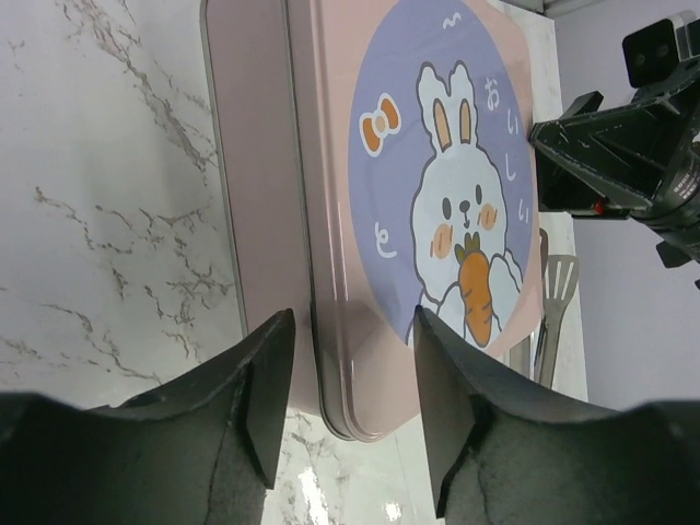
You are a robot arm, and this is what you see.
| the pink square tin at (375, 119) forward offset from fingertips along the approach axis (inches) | 2.0 |
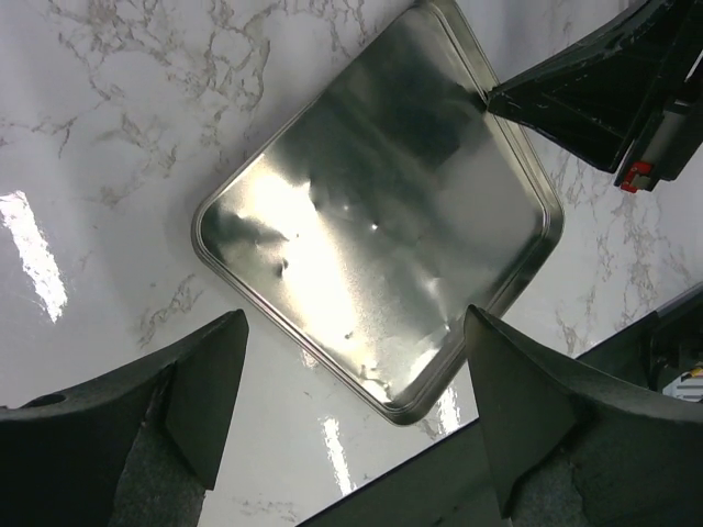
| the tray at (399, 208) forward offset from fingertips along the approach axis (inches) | 4.0 |
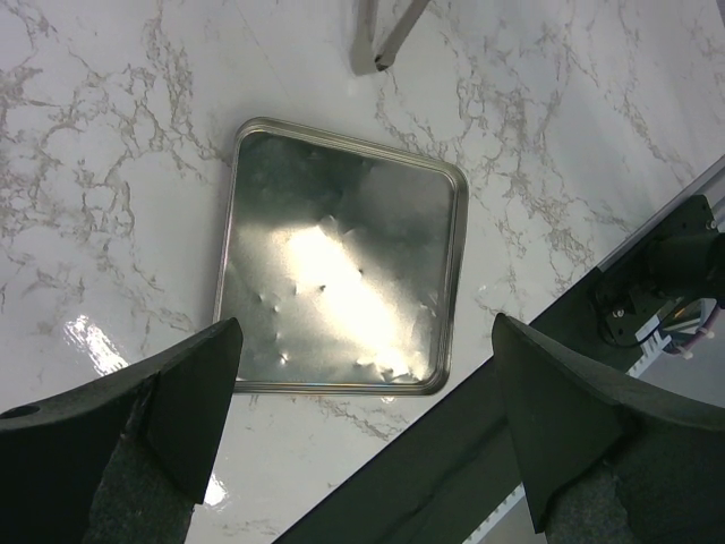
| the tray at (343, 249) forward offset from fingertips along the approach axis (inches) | 5.6 |
